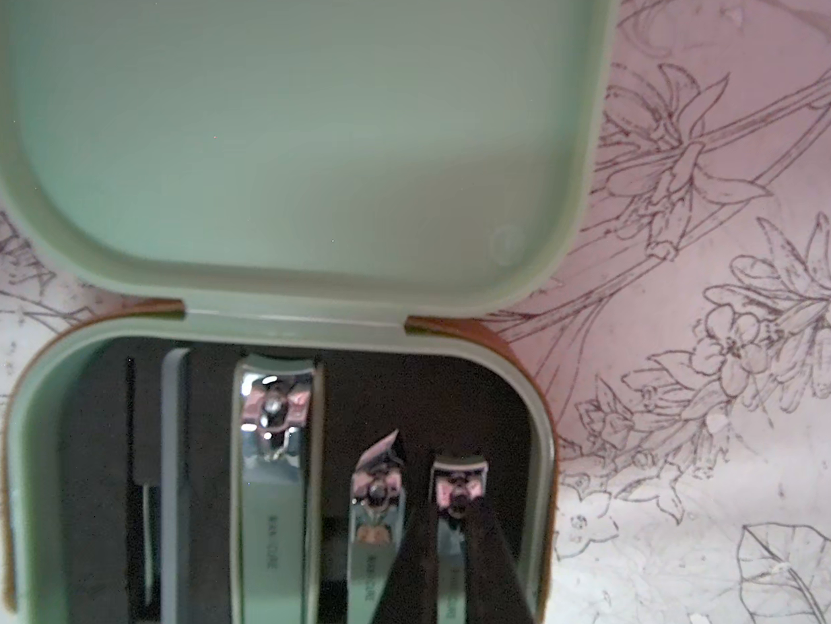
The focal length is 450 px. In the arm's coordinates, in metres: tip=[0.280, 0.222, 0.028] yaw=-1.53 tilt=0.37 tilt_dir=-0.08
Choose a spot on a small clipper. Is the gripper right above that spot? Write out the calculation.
Small clipper: pixel (459, 487)
Where the gripper would land: (454, 526)
Offset right in the image ≈ 0.001 m
Offset up in the image ≈ 0.006 m
Image right, in the arm's axes = (cos(yaw), sin(yaw)) = (cos(-1.53), sin(-1.53)) = (0.041, -0.999)
Image up, in the arm's axes = (-sin(yaw), cos(yaw)) = (0.999, 0.041)
Move = offset right * image right + offset up * image up = 0.001 * (0.041, -0.999) + 0.006 * (0.999, 0.041) = (0.006, -0.001) m
New position = tip + move = (0.280, 0.222) + (0.006, -0.001) = (0.286, 0.221) m
Distance to move = sqrt(0.006^2 + (-0.001)^2) = 0.006 m
Lined up (within 0.02 m)? 0.006 < 0.02, so yes
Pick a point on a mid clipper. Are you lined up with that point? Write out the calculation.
Mid clipper: pixel (376, 503)
Where the gripper would land: (454, 526)
Offset right in the image ≈ -0.017 m
Offset up in the image ≈ 0.002 m
Image right, in the arm's axes = (cos(yaw), sin(yaw)) = (cos(-1.53), sin(-1.53)) = (0.041, -0.999)
Image up, in the arm's axes = (-sin(yaw), cos(yaw)) = (0.999, 0.041)
Move = offset right * image right + offset up * image up = -0.017 * (0.041, -0.999) + 0.002 * (0.999, 0.041) = (0.001, 0.017) m
New position = tip + move = (0.280, 0.222) + (0.001, 0.017) = (0.281, 0.239) m
Distance to move = sqrt(0.001^2 + 0.017^2) = 0.017 m
Lined up (within 0.02 m)? 0.017 < 0.02, so yes
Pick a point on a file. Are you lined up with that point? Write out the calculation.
File: pixel (175, 503)
Where the gripper would land: (454, 526)
Offset right in the image ≈ -0.059 m
Offset up in the image ≈ 0.003 m
Image right, in the arm's axes = (cos(yaw), sin(yaw)) = (cos(-1.53), sin(-1.53)) = (0.041, -0.999)
Image up, in the arm's axes = (-sin(yaw), cos(yaw)) = (0.999, 0.041)
Move = offset right * image right + offset up * image up = -0.059 * (0.041, -0.999) + 0.003 * (0.999, 0.041) = (0.001, 0.059) m
New position = tip + move = (0.280, 0.222) + (0.001, 0.059) = (0.281, 0.281) m
Distance to move = sqrt(0.001^2 + 0.059^2) = 0.059 m
Lined up (within 0.02 m)? 0.059 >= 0.02, so no
